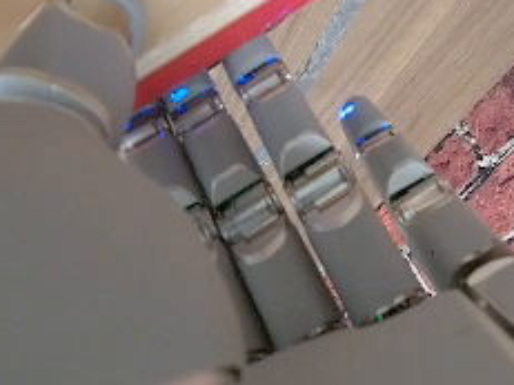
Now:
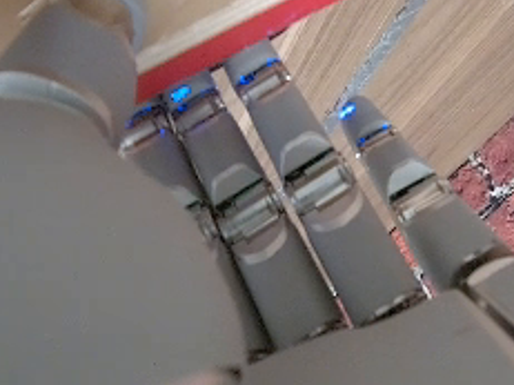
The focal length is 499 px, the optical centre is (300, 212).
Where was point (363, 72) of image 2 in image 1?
[335, 26]
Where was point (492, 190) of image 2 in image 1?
[481, 160]
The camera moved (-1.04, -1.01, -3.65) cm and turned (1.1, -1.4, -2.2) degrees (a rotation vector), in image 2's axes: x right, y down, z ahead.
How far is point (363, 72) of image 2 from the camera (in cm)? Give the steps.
Same point in image 1: (335, 26)
Lens distortion: small, but non-square pixels can throw off triangulation
Depth by eye ≈ 35.4 cm
